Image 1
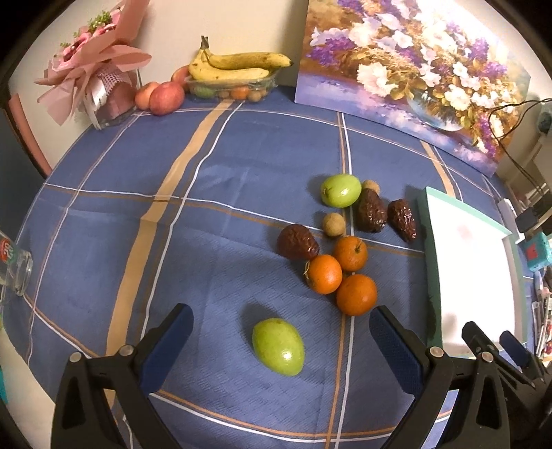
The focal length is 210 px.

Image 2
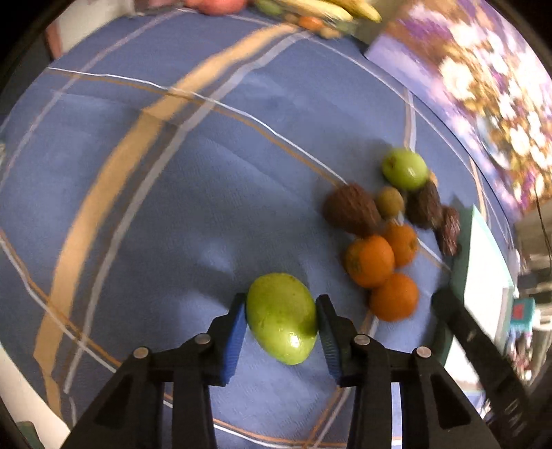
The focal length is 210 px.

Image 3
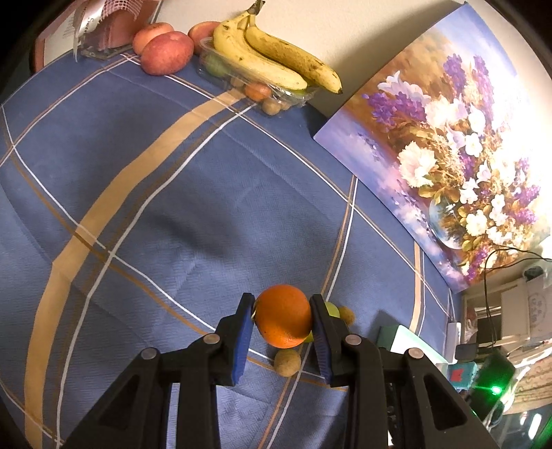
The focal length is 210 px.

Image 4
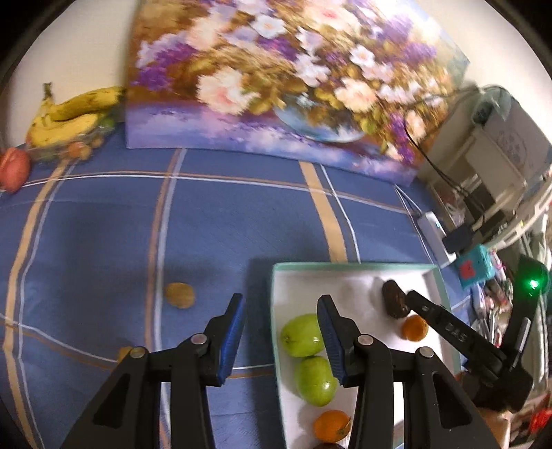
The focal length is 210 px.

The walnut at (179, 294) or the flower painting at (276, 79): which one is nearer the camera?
walnut

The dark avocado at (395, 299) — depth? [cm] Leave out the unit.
22.8

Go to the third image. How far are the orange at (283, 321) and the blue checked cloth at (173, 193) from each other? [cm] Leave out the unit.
14.7

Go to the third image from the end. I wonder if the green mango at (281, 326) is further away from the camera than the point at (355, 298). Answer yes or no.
No

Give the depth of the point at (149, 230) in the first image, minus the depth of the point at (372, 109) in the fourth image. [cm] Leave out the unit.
-7.5

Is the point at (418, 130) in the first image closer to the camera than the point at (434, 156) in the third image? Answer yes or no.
No

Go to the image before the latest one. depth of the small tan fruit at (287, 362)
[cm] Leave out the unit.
16.1

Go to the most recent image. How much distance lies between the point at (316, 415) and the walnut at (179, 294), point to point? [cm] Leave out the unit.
17.5

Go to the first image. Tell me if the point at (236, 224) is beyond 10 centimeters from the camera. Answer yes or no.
Yes

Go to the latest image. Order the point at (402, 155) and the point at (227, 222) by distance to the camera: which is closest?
point at (227, 222)

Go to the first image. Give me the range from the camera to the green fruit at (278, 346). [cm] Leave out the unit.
14.5

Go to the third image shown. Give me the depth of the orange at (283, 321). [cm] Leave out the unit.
9.8

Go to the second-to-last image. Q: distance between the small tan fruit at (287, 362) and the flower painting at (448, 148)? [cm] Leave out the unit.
36.8

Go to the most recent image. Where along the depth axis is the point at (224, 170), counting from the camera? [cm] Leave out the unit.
27.9

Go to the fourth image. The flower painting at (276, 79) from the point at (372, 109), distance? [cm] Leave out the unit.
17.2

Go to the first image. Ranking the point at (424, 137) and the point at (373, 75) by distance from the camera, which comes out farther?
point at (424, 137)

